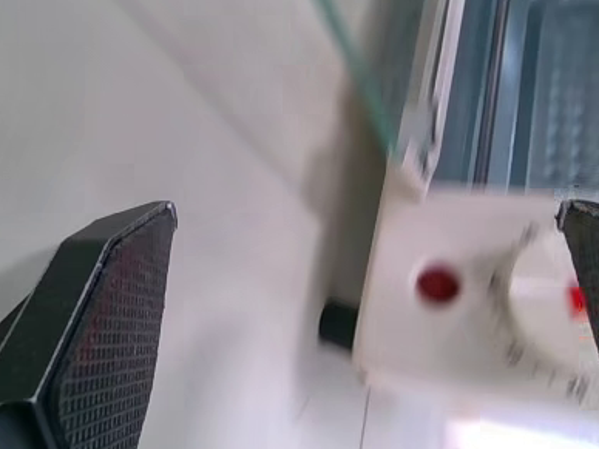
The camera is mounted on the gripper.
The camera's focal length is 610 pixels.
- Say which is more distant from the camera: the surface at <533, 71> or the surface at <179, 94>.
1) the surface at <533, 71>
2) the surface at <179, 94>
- 1
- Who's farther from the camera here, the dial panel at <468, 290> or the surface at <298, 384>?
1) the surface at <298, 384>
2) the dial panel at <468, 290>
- 1
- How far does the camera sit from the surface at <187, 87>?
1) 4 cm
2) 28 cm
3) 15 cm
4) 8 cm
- 3
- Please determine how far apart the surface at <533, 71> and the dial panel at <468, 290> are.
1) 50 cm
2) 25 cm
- 2
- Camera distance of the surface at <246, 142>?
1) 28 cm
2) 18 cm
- 2
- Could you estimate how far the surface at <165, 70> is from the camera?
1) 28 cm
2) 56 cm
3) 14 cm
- 3
